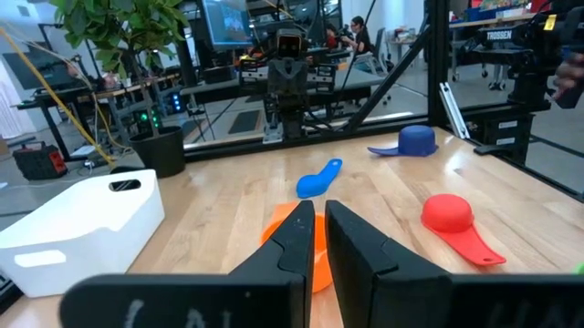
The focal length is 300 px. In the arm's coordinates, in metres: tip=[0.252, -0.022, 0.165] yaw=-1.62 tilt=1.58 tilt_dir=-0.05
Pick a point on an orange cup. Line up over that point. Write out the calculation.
Orange cup: at (321, 274)
Spot straight below the gripper: below the picture
Gap right in the picture ≈ -0.007 m
Gap up in the picture ≈ 0.163 m
Picture right, in the arm's axes = (cos(yaw), sin(yaw)) = (cos(-1.62), sin(-1.62)) = (-0.049, -0.999)
Picture up, in the arm's axes = (-sin(yaw), cos(yaw)) = (0.999, -0.049)
Move = gap right · picture right + gap up · picture up = -0.007 · (-0.049, -0.999) + 0.163 · (0.999, -0.049) = (0.163, -0.001) m
Target = tip + move = (0.252, -0.022) + (0.163, -0.001) = (0.415, -0.023) m
Length of the move = √(0.163² + (-0.001)²) = 0.163 m
Already lined up (within 0.02 m)? 0.163 ≥ 0.02, so no
